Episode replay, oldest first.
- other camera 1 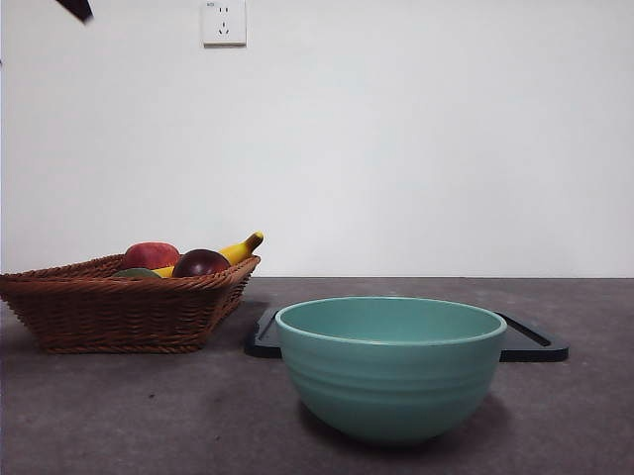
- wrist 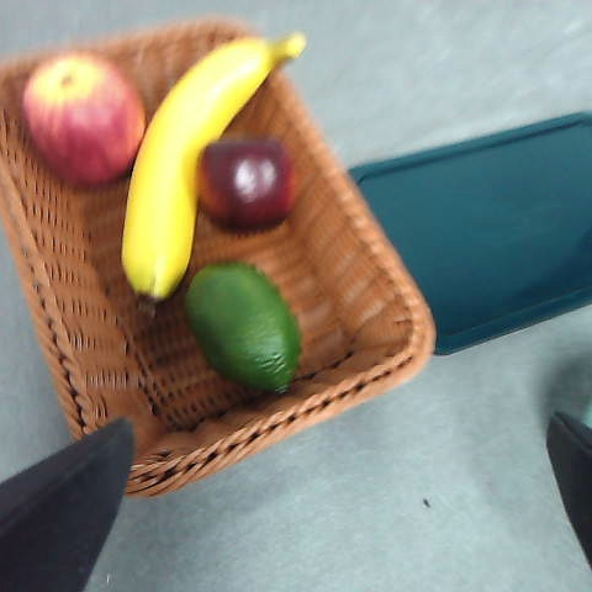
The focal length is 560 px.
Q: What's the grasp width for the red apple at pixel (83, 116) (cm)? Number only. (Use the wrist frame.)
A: 6.9
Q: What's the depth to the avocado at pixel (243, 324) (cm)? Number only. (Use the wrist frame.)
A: 30.7
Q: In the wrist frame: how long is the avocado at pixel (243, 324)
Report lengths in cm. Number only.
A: 8.4
